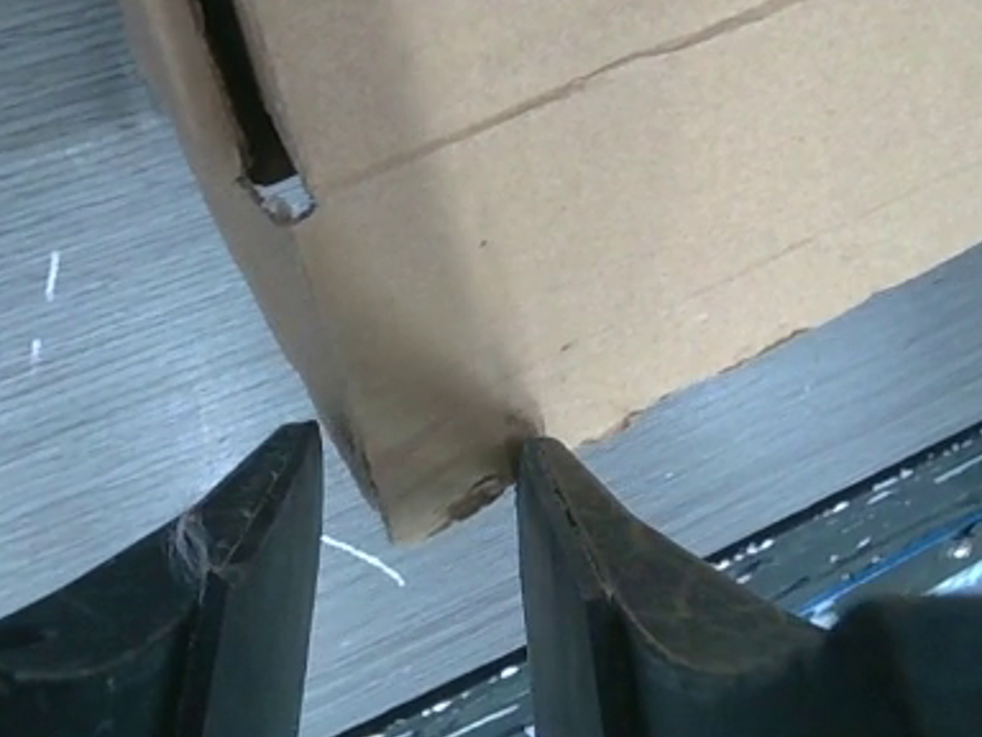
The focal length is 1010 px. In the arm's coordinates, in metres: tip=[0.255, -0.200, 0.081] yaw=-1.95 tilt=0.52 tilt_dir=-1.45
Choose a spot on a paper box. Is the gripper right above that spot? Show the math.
Paper box: pixel (678, 39)
Going straight down, the gripper lands at: (408, 436)
Offset right in the image ≈ 0.033 m
Offset up in the image ≈ 0.058 m
Image right, in the arm's axes = (cos(yaw), sin(yaw)) = (cos(-1.95), sin(-1.95)) = (-0.370, -0.929)
Image up, in the arm's axes = (-sin(yaw), cos(yaw)) = (0.929, -0.370)
Move = offset right * image right + offset up * image up = 0.033 * (-0.370, -0.929) + 0.058 * (0.929, -0.370) = (0.042, -0.052) m
New position = tip + move = (0.255, -0.200) + (0.042, -0.052) = (0.297, -0.252) m
Length of the move = sqrt(0.042^2 + (-0.052)^2) = 0.067 m
Lined up (within 0.02 m)? 0.067 >= 0.02, so no
